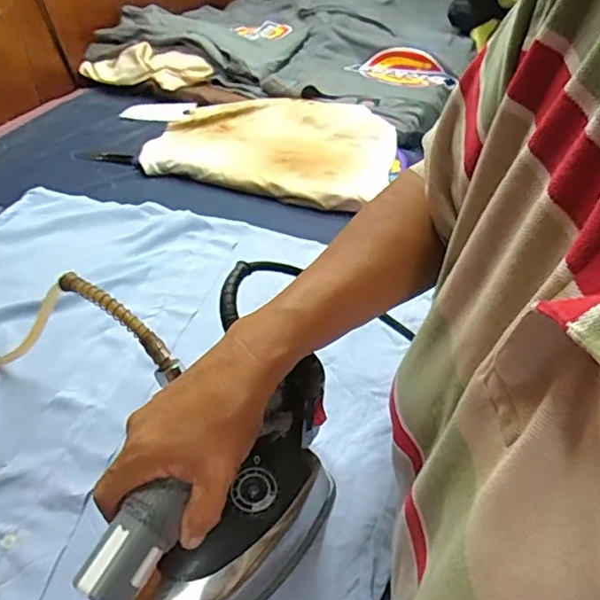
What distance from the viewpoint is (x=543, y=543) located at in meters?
0.180

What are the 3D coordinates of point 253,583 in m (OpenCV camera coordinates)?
(-0.031, 0.188, 0.375)

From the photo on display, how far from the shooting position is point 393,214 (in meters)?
0.365

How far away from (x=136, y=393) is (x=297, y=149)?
0.482 metres

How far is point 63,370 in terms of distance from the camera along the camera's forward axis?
541 millimetres

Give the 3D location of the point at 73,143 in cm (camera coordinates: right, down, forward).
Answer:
(-36.6, -25.3, 90.2)

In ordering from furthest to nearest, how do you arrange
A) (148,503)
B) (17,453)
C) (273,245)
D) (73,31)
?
(73,31), (273,245), (17,453), (148,503)

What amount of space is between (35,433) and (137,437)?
8.92 inches

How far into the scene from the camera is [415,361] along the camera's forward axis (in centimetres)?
31.9

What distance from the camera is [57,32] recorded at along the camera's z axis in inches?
43.89

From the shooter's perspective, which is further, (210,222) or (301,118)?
(301,118)

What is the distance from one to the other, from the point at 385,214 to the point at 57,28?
3.399 feet

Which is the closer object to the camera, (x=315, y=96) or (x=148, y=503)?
(x=148, y=503)

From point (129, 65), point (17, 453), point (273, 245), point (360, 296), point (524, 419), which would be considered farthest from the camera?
point (129, 65)

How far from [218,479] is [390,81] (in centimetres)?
99.8

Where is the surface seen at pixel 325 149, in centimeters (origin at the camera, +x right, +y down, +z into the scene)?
(3.9, -22.8, 84.9)

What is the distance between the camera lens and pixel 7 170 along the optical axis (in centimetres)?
84.8

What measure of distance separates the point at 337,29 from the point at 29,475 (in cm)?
110.9

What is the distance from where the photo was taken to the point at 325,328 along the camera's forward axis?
0.348m

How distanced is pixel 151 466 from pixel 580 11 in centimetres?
29.1

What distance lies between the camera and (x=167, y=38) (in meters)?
1.046

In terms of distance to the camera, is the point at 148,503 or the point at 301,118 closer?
the point at 148,503

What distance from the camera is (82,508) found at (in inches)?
16.95
